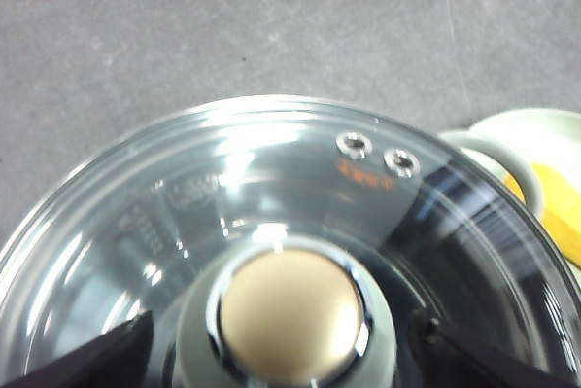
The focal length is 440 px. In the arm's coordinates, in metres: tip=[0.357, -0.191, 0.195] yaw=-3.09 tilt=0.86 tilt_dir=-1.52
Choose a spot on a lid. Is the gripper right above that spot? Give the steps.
Lid: pixel (268, 272)
Where the gripper would land: (282, 323)
Offset right in the image ≈ -0.004 m
Offset up in the image ≈ 0.011 m
Image right, in the arm's axes = (cos(yaw), sin(yaw)) = (cos(-3.09), sin(-3.09)) = (-0.999, -0.052)
Image up, in the arm's axes = (-sin(yaw), cos(yaw)) = (0.052, -0.999)
Move = offset right × image right + offset up × image up = -0.004 × (-0.999, -0.052) + 0.011 × (0.052, -0.999) = (0.005, -0.011) m
New position = tip + move = (0.357, -0.191) + (0.005, -0.011) = (0.362, -0.202) m
Distance to move = √(0.005² + (-0.011)²) = 0.012 m
Lined up (within 0.02 m)? 0.012 < 0.02, so yes
